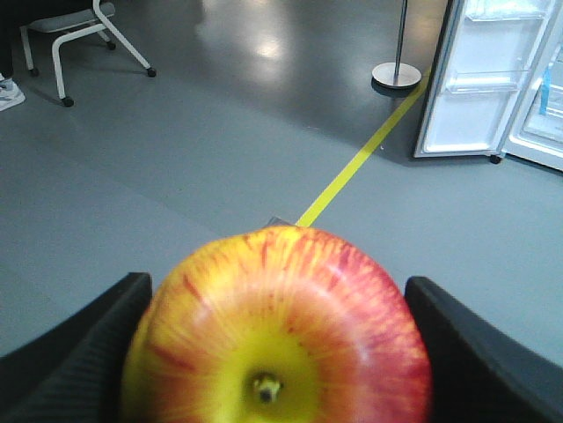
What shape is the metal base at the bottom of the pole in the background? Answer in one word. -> Round
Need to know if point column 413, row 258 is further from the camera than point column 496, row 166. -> No
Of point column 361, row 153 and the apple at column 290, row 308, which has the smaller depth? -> apple at column 290, row 308
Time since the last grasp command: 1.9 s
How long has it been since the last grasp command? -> It has been 1.9 seconds since the last grasp command.
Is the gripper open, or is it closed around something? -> The gripper is closed around a piece of fruit.
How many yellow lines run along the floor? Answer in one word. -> One
